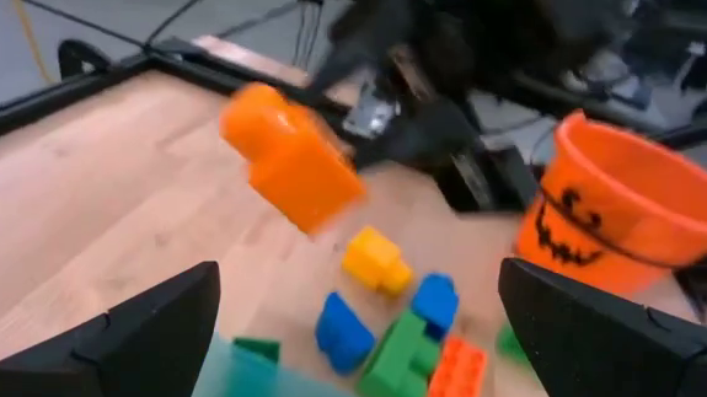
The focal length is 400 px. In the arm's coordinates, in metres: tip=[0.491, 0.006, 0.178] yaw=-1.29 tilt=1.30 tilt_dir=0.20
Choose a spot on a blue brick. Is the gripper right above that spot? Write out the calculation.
Blue brick: pixel (346, 339)
Going straight down, the gripper lands: below the picture
Gap right in the picture ~ 0.045 m
Gap up in the picture ~ 0.083 m
Picture right, in the arm's axes = (cos(yaw), sin(yaw)) = (cos(-1.29), sin(-1.29)) = (0.277, -0.961)
Picture up, in the arm's axes = (-sin(yaw), cos(yaw)) = (0.961, 0.277)
Move = gap right * picture right + gap up * picture up = 0.045 * (0.277, -0.961) + 0.083 * (0.961, 0.277) = (0.092, -0.020) m
Target = tip + move = (0.491, 0.006) + (0.092, -0.020) = (0.583, -0.014) m
Distance to move = sqrt(0.092**2 + (-0.020)**2) = 0.094 m
Lined up (within 0.02 m)? 0.094 >= 0.02, so no
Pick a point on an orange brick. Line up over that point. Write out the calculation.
Orange brick: pixel (458, 377)
Going straight down, the gripper lands: below the picture
Gap right in the picture ~ 0.128 m
Gap up in the picture ~ 0.072 m
Picture right, in the arm's axes = (cos(yaw), sin(yaw)) = (cos(-1.29), sin(-1.29)) = (0.277, -0.961)
Picture up, in the arm's axes = (-sin(yaw), cos(yaw)) = (0.961, 0.277)
Move = gap right * picture right + gap up * picture up = 0.128 * (0.277, -0.961) + 0.072 * (0.961, 0.277) = (0.105, -0.103) m
Target = tip + move = (0.491, 0.006) + (0.105, -0.103) = (0.596, -0.097) m
Distance to move = sqrt(0.105**2 + (-0.103)**2) = 0.147 m
Already lined up (within 0.02 m)? 0.147 >= 0.02, so no
